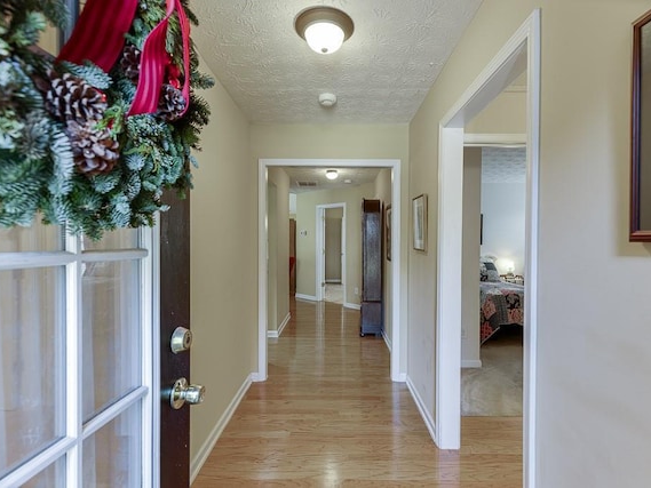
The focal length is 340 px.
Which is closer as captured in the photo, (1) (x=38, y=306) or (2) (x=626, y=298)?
(1) (x=38, y=306)

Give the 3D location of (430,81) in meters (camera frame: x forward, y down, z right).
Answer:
(2.27, -1.11, 0.72)

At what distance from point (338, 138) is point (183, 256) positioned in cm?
243

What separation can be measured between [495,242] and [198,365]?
641 centimetres

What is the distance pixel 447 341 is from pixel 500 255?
17.7 ft

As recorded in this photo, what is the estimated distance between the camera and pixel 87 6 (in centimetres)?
46

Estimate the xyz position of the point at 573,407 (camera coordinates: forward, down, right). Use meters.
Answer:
(0.92, 0.46, 0.70)

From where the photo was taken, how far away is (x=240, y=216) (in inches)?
113

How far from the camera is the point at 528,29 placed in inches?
44.8

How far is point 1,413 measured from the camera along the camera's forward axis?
0.55 meters

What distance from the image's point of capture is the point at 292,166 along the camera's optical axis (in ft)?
10.5

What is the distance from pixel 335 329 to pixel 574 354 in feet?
13.9

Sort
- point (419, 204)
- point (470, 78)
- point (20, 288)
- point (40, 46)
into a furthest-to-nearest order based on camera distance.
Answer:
point (419, 204)
point (470, 78)
point (20, 288)
point (40, 46)

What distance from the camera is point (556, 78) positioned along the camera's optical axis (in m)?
1.00

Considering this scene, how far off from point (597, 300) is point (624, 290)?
0.09m

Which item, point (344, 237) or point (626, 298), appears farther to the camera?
point (344, 237)

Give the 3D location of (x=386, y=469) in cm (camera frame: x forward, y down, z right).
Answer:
(198, 134, 36)

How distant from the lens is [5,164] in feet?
1.19

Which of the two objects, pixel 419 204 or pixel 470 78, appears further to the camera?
pixel 419 204

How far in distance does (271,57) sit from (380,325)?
3715 millimetres

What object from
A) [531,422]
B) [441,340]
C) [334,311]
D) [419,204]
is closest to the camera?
[531,422]

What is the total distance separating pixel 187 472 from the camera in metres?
1.01

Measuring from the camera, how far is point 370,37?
5.81 feet
